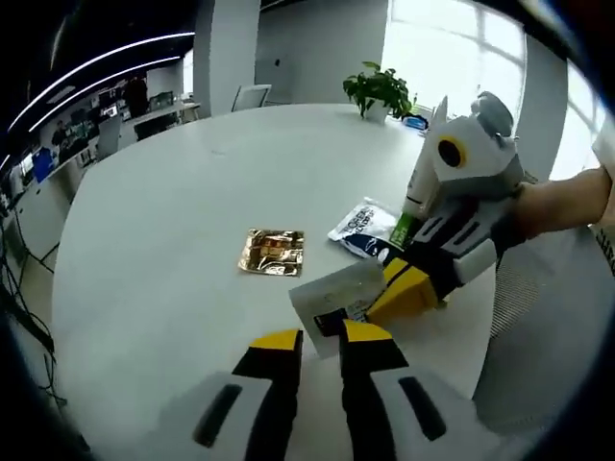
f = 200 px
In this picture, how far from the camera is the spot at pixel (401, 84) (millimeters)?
775 millimeters
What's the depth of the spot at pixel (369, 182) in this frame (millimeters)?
349 millimeters
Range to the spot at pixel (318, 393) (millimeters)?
112 millimeters
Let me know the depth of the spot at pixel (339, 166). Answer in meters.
0.39 meters
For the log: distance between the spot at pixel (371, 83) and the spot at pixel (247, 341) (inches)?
43 inches
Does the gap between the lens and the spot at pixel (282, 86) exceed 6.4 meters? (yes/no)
no
